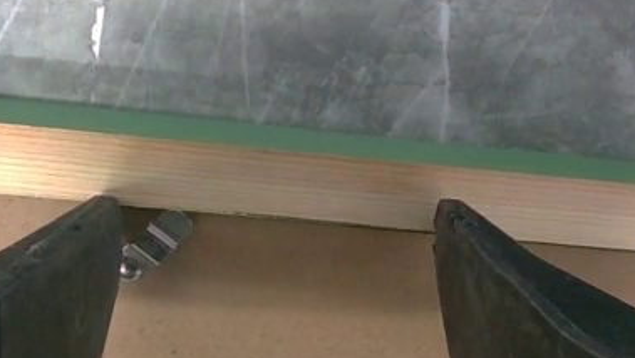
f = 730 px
**How much further from the camera does pixel (138,79) appear to be than pixel (9,337)? In millimeters, please.**
approximately 68mm

**From this vantage point, how far off is pixel (5,76)? In millimeters, please.**
approximately 159mm

**Can you measure pixel (5,76) to pixel (526,203)? In millimeters, please.**
approximately 117mm

**How much distance lies between pixel (299,342) and pixel (225,32), point to point? In millimeters, please.**
approximately 75mm

**I want to know how far pixel (299,342) is from the camera. In millimeters, please.**
approximately 176mm

**What's the range from the camera to pixel (225,32)? In millimeters, please.**
approximately 159mm

**If I'm looking through this camera, how far away is pixel (436,39)? In millimeters, please.**
approximately 163mm

**I'm checking: pixel (526,203) further than 80mm from the camera? Answer yes or no.**
yes

